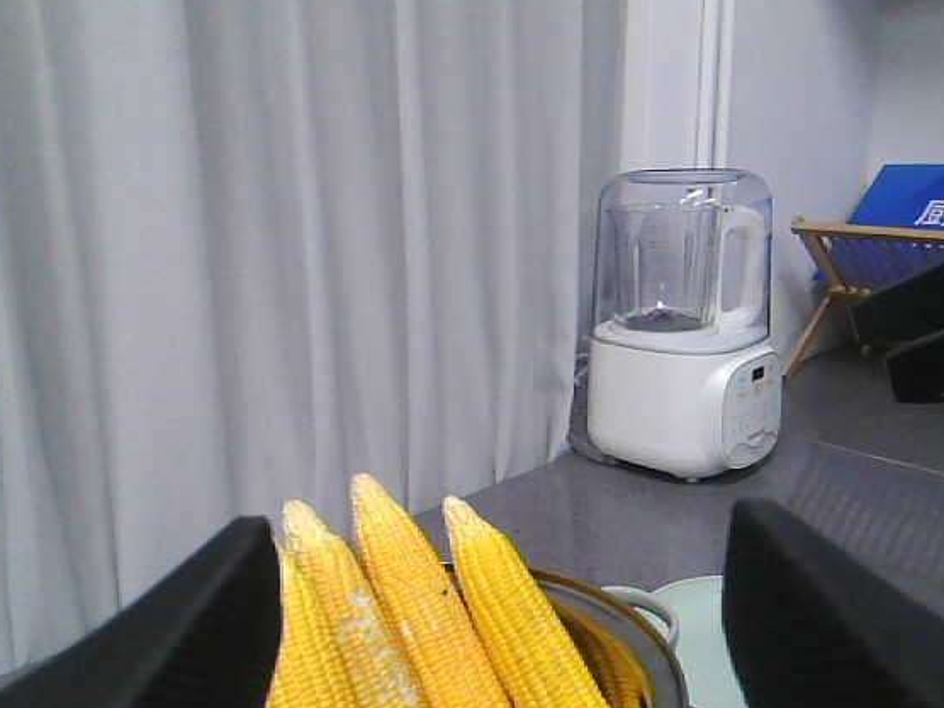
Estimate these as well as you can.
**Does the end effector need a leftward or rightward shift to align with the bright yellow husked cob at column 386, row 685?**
Aligning the TCP with the bright yellow husked cob at column 386, row 685 requires a shift to the left.

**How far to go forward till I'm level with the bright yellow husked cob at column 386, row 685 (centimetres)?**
The forward distance from the fingertips along the gripper's pointing direction to the bright yellow husked cob at column 386, row 685 is 26.0 cm.

